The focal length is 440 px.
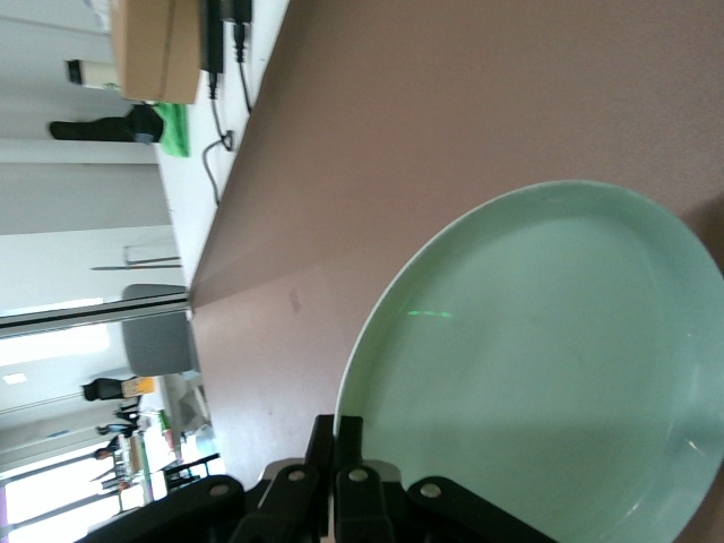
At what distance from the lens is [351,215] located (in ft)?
1.373

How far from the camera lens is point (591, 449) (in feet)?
0.600

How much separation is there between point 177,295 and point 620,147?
1180 millimetres

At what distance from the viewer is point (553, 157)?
0.777 feet

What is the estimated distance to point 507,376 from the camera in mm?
177

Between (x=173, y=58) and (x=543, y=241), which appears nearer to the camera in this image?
(x=543, y=241)

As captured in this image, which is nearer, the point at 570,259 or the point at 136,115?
the point at 570,259

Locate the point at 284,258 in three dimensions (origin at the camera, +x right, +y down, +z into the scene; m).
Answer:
(-0.105, -0.023, 0.572)

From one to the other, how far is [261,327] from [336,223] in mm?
309

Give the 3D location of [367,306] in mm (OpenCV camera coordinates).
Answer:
(1, 28, 419)

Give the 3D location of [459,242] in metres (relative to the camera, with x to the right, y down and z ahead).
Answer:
(0.033, -0.012, 0.152)

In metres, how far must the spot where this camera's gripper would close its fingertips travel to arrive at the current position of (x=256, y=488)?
0.050

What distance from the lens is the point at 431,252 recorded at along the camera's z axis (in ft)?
0.492

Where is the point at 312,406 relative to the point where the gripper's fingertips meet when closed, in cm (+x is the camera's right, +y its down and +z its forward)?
(-5.8, 10.7, 40.3)

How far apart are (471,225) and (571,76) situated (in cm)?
13.2

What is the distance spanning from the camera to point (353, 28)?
372mm

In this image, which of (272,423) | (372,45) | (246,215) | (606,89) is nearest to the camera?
(606,89)

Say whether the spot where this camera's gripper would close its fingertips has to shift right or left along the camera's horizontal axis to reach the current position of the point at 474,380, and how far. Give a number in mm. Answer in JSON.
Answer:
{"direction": "right", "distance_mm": 54}

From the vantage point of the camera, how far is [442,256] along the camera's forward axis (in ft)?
0.502

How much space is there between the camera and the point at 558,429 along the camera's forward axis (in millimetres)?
181

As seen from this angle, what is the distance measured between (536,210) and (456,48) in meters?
0.181

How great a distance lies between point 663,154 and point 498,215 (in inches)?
4.05

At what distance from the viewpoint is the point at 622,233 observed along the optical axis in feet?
0.514

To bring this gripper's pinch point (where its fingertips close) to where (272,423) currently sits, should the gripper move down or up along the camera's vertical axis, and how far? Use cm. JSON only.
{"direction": "down", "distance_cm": 18.1}

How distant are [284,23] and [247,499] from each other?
0.500 metres

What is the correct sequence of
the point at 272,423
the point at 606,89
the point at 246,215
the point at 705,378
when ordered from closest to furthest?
the point at 705,378
the point at 606,89
the point at 246,215
the point at 272,423

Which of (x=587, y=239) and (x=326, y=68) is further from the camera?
(x=326, y=68)
